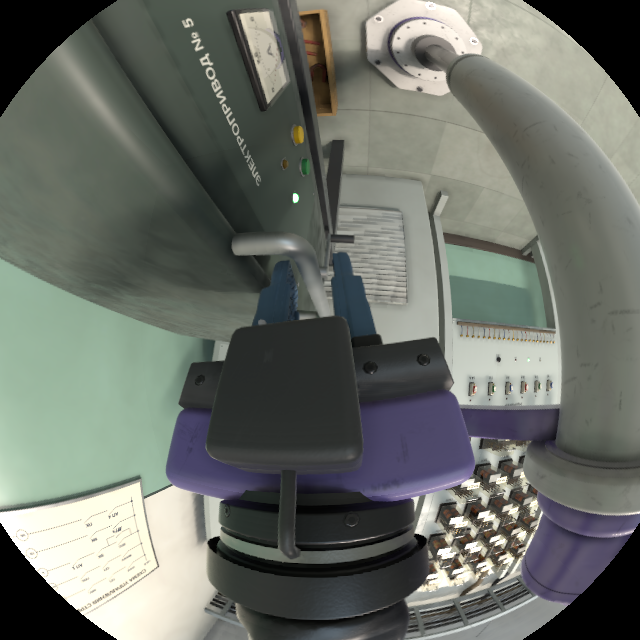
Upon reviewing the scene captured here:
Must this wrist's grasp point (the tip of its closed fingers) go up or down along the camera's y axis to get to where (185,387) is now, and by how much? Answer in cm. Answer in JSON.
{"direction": "down", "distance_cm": 5.8}

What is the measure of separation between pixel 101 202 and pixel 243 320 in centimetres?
20.7

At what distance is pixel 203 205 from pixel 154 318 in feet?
1.211

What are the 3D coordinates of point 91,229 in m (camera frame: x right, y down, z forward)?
(-0.124, -0.049, 0.072)

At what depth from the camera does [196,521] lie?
674 mm

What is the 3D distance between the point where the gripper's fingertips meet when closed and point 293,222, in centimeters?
12.0

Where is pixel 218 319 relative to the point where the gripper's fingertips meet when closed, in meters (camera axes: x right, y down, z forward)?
(-0.124, 0.032, 0.114)

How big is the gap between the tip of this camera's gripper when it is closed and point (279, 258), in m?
0.071

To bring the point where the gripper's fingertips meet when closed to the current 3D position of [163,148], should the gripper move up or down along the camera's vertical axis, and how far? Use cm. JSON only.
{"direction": "up", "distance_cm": 2.5}

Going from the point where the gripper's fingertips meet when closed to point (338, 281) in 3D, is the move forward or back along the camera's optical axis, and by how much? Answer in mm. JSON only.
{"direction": "back", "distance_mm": 35}

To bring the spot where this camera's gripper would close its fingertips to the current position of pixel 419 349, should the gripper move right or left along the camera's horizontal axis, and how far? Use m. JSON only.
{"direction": "right", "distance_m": 0.037}

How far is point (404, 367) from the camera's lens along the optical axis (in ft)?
0.219

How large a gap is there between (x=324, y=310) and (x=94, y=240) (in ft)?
0.607

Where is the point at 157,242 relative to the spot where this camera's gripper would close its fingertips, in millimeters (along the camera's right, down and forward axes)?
(-79, -7, -63)

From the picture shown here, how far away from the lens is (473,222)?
3.458ft

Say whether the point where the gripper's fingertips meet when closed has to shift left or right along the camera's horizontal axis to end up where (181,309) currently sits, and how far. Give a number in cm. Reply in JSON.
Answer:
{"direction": "left", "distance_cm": 16.2}

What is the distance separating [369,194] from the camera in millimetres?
881

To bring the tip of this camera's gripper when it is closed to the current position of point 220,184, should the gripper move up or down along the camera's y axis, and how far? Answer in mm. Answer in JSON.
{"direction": "up", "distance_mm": 40}

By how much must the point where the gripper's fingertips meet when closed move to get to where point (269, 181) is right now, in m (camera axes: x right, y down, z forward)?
(-0.037, -0.081, 0.005)

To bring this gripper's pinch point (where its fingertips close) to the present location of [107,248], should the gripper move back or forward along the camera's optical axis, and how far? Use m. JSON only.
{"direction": "back", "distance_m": 0.061}
